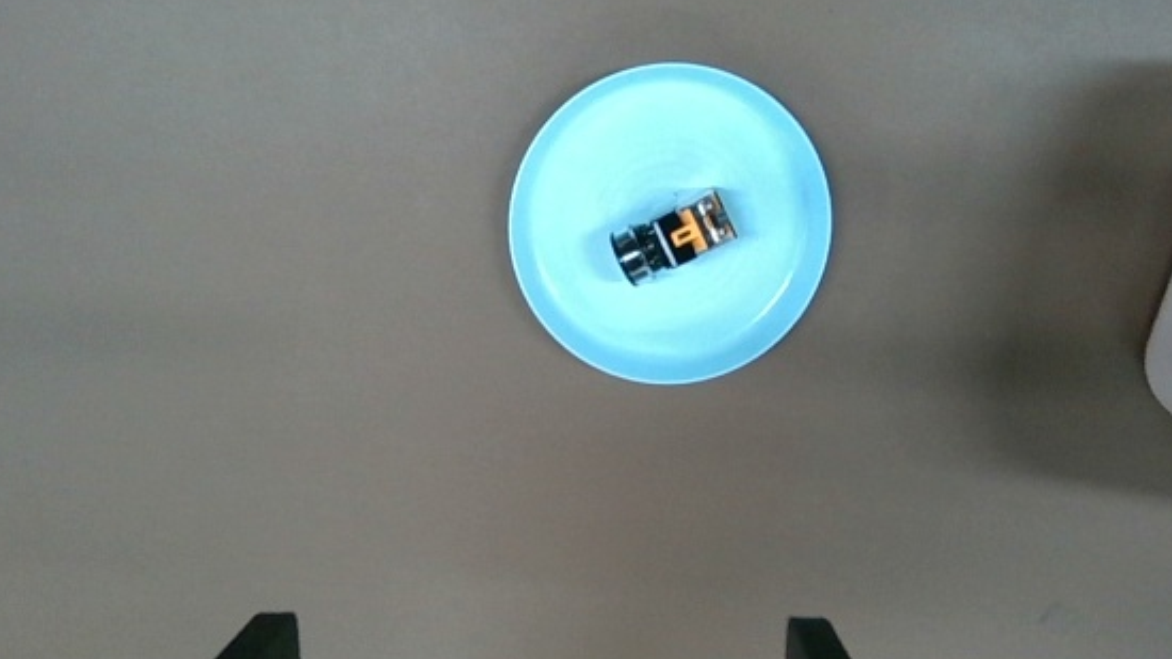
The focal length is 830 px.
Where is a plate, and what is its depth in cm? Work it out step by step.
Position in the image: (599, 310)
Endpoints: (508, 223), (832, 223)
Size in the image = 832 - 508 = 324 px
Real size ≈ 18.7 cm
Distance = focal length · real size / size in the image = 830 · 18.7 / 324 = 47.9 cm
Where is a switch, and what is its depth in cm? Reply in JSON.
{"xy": [674, 239], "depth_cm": 46.0}
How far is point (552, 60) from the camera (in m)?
0.471
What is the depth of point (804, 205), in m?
0.478
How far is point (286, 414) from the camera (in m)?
0.545
